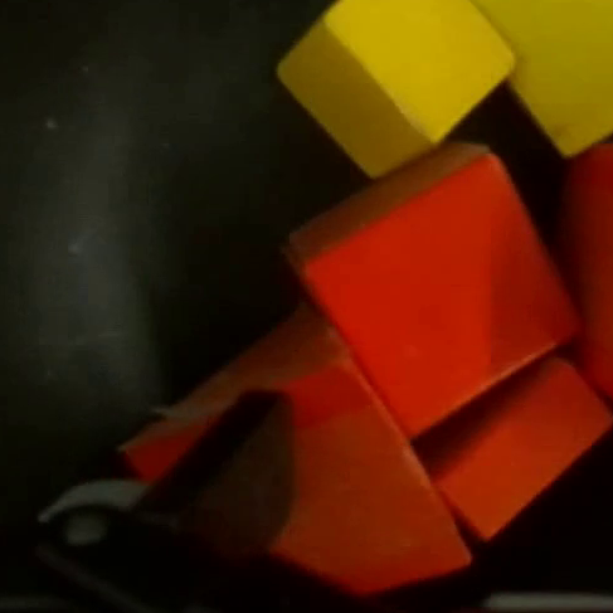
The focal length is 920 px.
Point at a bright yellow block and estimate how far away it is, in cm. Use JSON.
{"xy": [397, 61], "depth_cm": 15.0}
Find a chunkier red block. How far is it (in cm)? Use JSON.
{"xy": [515, 438], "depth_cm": 15.9}
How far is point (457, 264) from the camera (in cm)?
15.2
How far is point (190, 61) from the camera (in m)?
0.17
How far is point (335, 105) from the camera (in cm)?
16.2
